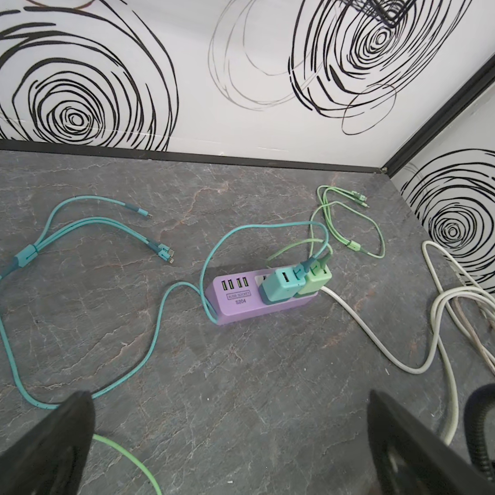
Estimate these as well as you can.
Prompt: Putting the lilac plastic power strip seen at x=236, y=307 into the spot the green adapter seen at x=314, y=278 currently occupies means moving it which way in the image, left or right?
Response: Right.

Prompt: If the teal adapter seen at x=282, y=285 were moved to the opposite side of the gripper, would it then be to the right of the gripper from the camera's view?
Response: No.

